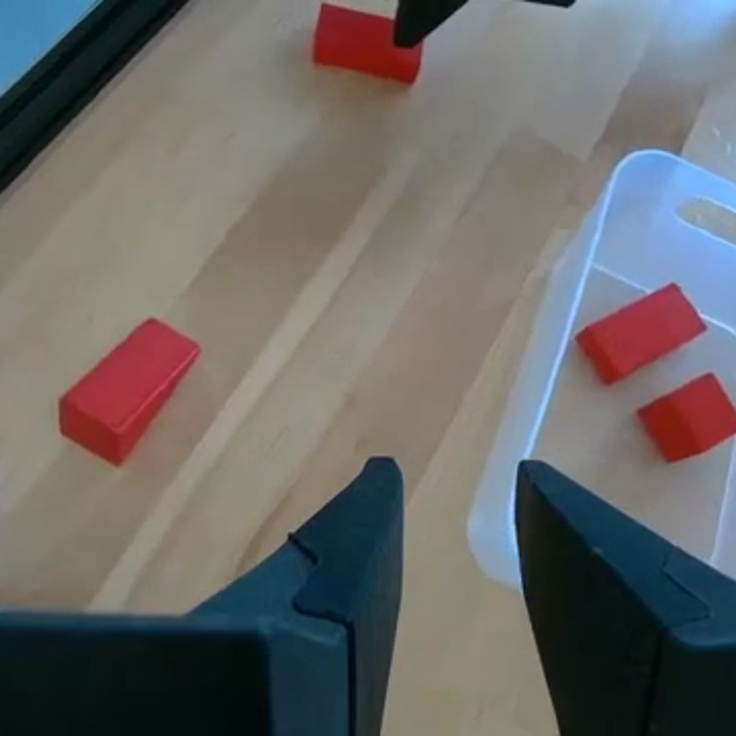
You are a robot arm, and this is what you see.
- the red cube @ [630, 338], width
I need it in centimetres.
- 2.9 centimeters.
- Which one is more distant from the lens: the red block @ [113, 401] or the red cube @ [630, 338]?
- The red cube.
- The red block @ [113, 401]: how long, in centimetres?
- 6.3 centimeters.
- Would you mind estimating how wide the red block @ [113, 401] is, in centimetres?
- 3.2 centimeters.
